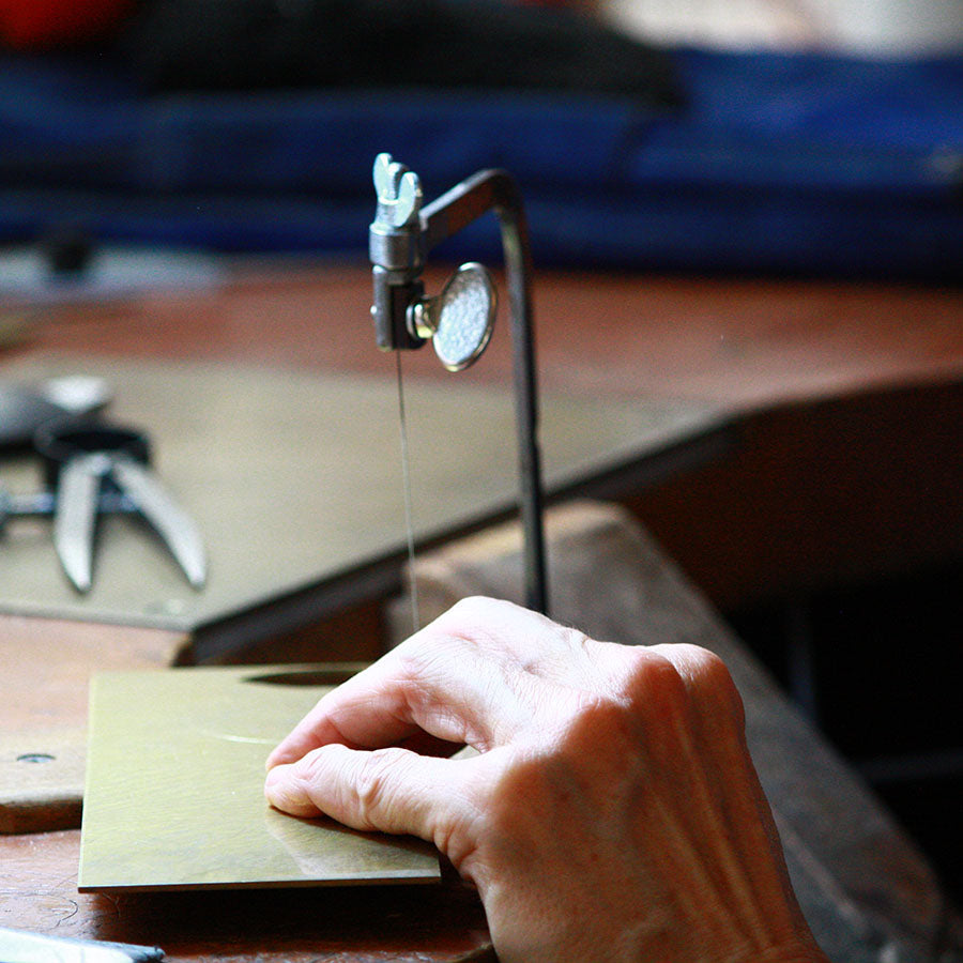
What's the distance from my viewpoint to the scratched metal plate in centimeters?
Roughly 60.0 centimetres.
